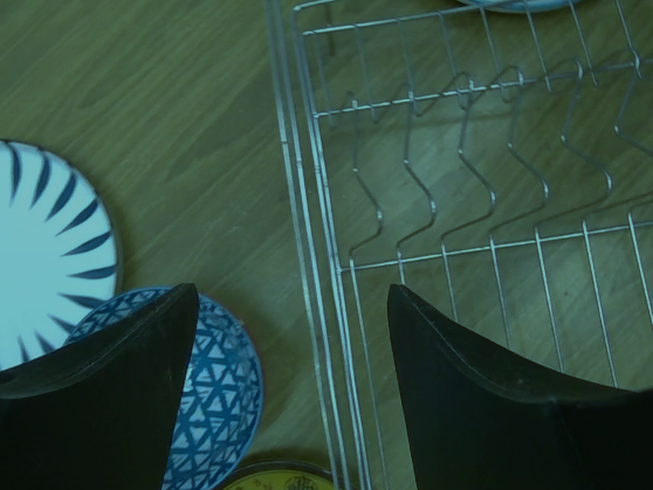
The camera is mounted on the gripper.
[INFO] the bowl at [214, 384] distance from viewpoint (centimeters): 29.4
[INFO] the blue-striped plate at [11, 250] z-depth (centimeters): 32.9
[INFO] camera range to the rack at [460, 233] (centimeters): 32.9
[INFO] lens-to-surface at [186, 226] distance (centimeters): 33.4
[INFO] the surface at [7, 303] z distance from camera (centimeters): 32.4
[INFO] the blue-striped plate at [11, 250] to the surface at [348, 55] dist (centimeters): 29.2
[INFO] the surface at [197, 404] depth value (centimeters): 29.3
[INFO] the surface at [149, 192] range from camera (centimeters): 33.8
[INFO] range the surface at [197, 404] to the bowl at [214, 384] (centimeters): 1.7
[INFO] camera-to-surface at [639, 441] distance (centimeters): 4.2
